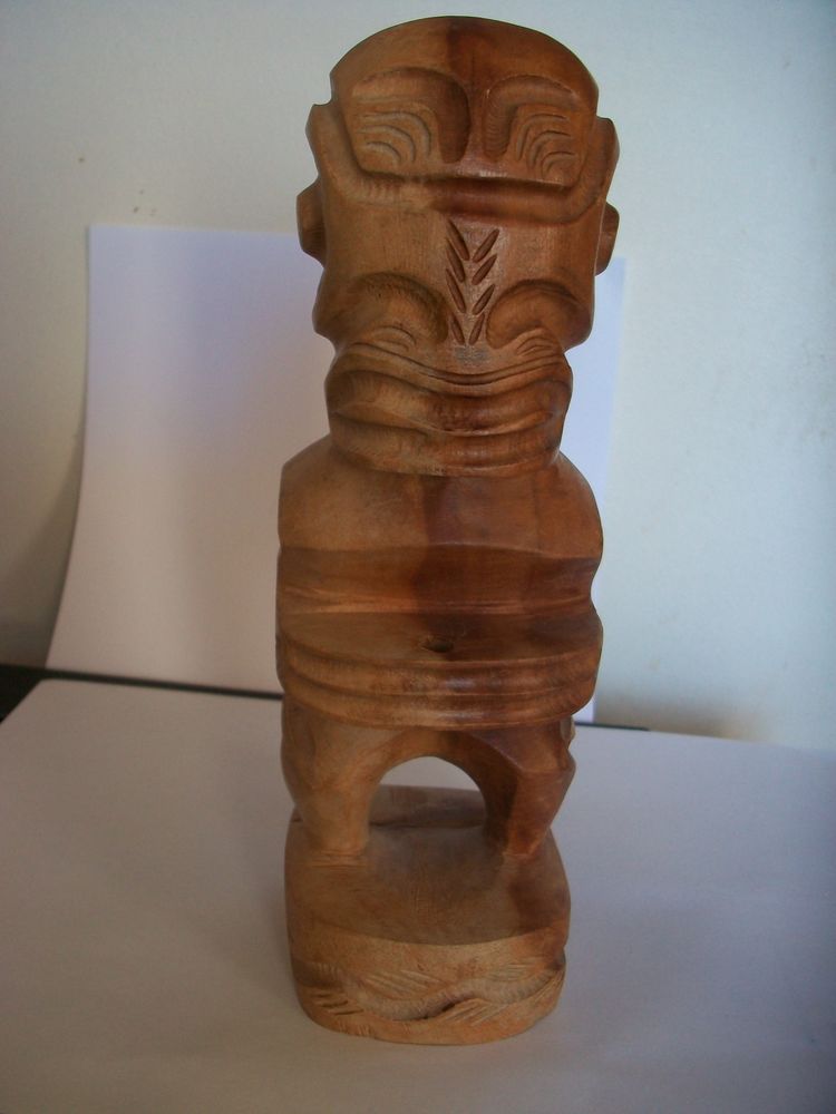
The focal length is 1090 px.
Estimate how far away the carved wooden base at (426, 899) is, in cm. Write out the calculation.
Endpoints: (285, 915), (570, 915)
Physical size ≈ 6.7 cm
Size in pixels = 570 - 285 = 285 px
Distance from the camera = focal length * physical size / size in pixels = 1090 * 6.7 / 285 = 25.6 cm
